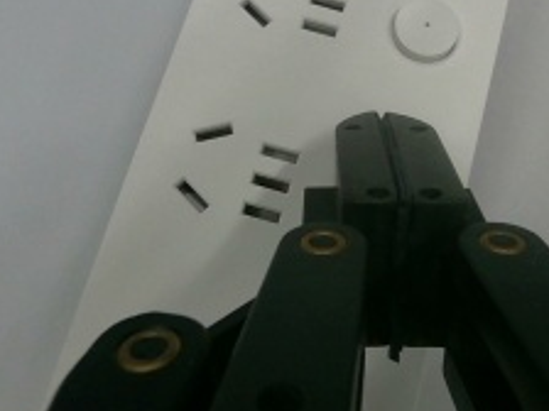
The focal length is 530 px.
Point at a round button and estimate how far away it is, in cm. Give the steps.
Position in the image: (425, 30)
Edges: (393, 30), (459, 30)
Size in pixels = 459 - 393 = 66 px
True size ≈ 1.5 cm
Distance = focal length × true size / size in pixels = 530 × 1.5 / 66 = 12.0 cm
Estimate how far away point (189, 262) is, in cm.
10.5
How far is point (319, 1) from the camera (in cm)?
12.0
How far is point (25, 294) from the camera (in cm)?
13.1
